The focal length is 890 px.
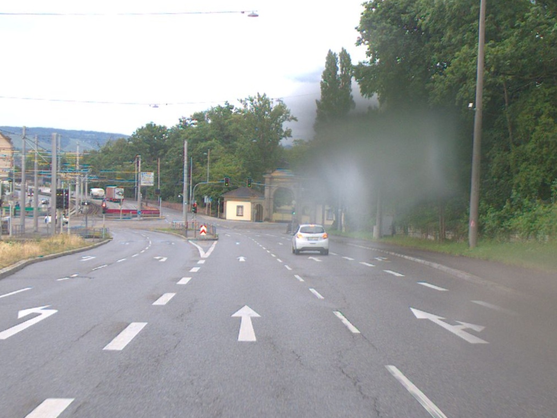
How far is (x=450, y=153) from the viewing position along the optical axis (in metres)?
51.5

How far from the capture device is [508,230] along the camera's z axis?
40.8m

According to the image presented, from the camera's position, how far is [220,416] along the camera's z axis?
730 centimetres

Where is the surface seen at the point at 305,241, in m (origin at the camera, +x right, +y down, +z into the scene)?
(1.31, 1.50, 43.79)

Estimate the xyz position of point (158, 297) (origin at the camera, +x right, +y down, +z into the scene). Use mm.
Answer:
(-2602, 1824, 19385)

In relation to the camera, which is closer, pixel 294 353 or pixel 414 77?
pixel 294 353

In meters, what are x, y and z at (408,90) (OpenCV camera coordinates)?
(9.27, -8.11, 64.04)

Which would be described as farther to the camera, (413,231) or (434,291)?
(413,231)

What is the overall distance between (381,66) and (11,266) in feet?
110

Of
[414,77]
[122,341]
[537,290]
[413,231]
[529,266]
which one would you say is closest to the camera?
[122,341]

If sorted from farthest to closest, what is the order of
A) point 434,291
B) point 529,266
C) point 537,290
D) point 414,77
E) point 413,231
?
point 413,231, point 414,77, point 529,266, point 434,291, point 537,290

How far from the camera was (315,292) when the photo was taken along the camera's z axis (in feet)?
68.9

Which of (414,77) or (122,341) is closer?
(122,341)

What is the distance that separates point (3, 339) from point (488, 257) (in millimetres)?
26214

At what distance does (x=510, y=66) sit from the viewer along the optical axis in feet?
140

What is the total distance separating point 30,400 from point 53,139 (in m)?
53.8

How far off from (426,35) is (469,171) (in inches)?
479

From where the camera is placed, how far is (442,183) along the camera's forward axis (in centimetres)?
5077

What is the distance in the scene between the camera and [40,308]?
16.6 m

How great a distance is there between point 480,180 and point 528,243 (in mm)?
12112

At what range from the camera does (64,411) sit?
7502 millimetres

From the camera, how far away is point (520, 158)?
4404cm

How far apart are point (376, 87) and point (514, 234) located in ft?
66.3
